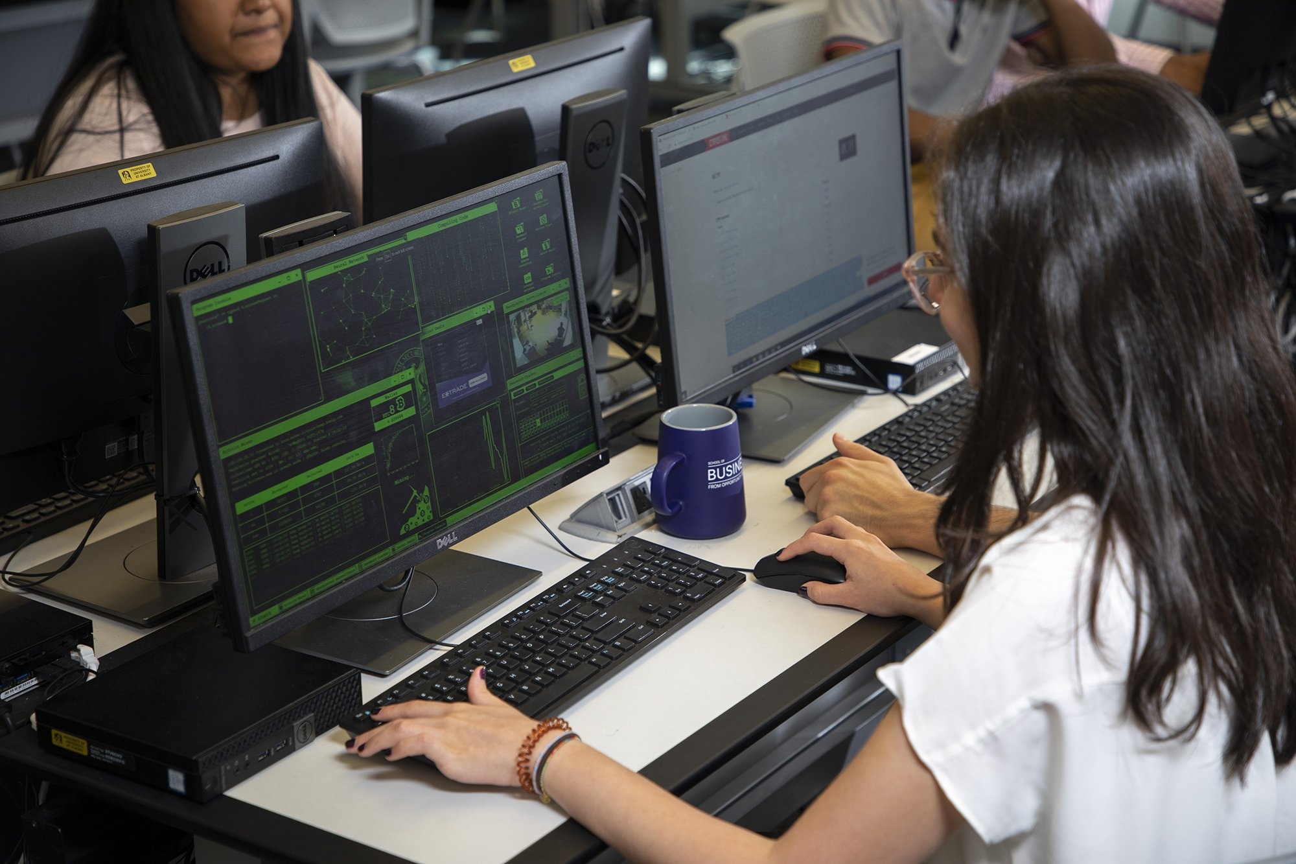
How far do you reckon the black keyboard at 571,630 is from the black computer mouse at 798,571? 0.19 m
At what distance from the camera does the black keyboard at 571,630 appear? 1.43 m
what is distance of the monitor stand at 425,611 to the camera 1.48 m
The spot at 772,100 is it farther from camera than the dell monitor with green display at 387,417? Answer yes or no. yes
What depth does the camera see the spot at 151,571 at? 1.57 m
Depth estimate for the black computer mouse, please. 1.50 m
